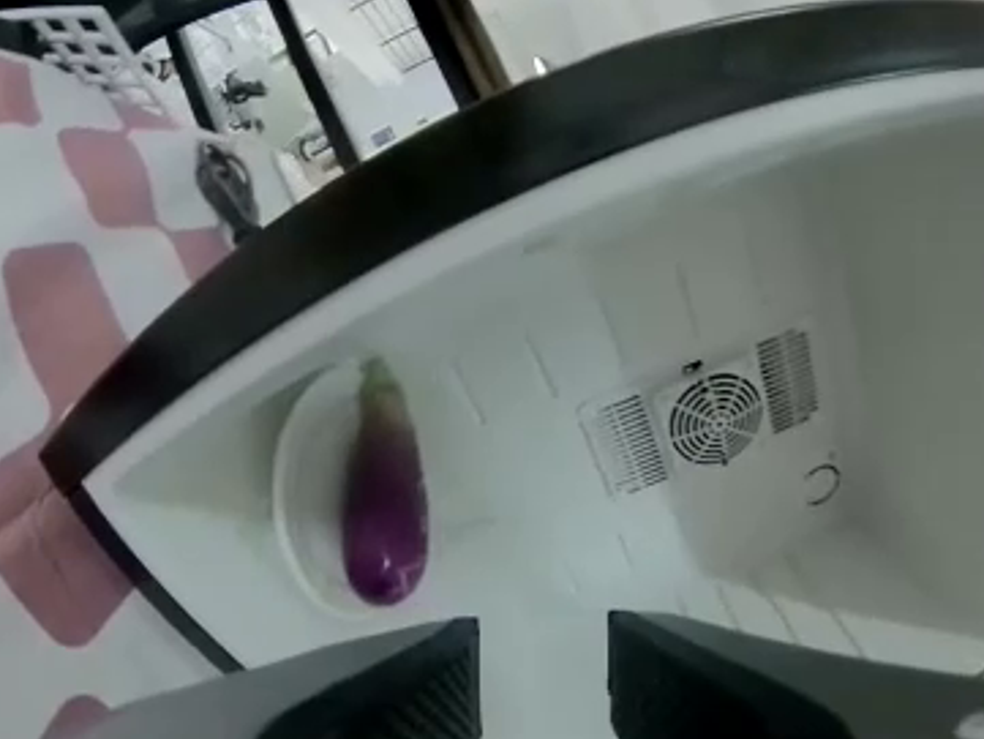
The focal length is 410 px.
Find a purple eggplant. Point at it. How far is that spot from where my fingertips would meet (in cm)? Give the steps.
Where the fingertips would meet: at (556, 612), depth ≈ 11.0 cm
Purple eggplant: at (388, 484), depth ≈ 22.9 cm
Ahead = object depth − fingertip depth = 22.9 − 11.0 = 11.9 cm
Right of the fingertips ≈ -8.8 cm
Down from the fingertips ≈ -1.8 cm
Total distance = √(ahead² + right² + down²) = √(11.9² + (-8.8)² + (-1.8)²) = 14.9 cm
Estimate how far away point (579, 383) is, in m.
0.329
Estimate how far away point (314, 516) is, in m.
0.212
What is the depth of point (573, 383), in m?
0.329
